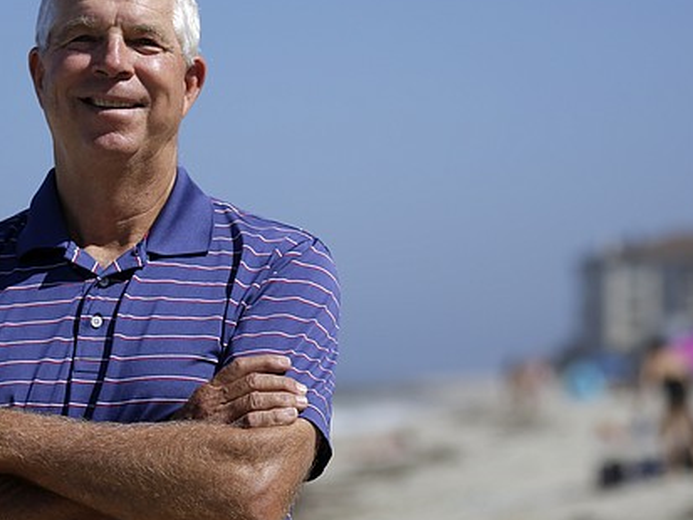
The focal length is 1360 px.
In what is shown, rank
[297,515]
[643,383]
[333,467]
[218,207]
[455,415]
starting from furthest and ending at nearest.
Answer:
[455,415] > [333,467] > [297,515] > [643,383] > [218,207]

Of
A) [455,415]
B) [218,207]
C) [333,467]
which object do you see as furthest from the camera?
[455,415]

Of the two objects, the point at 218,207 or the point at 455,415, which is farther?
the point at 455,415

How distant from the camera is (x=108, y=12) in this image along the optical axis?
7.58 feet

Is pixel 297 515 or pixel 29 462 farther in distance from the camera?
pixel 297 515

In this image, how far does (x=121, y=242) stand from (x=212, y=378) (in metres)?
0.33

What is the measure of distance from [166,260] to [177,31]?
406 mm

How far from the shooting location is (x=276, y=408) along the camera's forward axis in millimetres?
2202

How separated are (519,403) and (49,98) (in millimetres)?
53698

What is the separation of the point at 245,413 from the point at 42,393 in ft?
1.17

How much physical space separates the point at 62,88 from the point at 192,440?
656 millimetres

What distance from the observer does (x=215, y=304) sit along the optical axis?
2.30 metres

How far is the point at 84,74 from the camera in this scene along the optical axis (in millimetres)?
2312

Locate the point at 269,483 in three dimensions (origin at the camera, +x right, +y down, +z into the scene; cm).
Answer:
(-12, 35, 215)

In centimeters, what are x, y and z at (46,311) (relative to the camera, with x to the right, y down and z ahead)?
(-51, 9, 230)

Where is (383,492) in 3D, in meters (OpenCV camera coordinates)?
(0.61, 3.87, 22.80)

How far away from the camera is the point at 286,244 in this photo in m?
2.43

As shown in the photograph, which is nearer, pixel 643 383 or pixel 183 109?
pixel 183 109

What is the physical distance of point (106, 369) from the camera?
224 centimetres

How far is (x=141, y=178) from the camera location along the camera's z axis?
2.39m

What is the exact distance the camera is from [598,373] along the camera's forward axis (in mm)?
52008

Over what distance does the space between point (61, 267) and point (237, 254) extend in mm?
305

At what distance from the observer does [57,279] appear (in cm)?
234
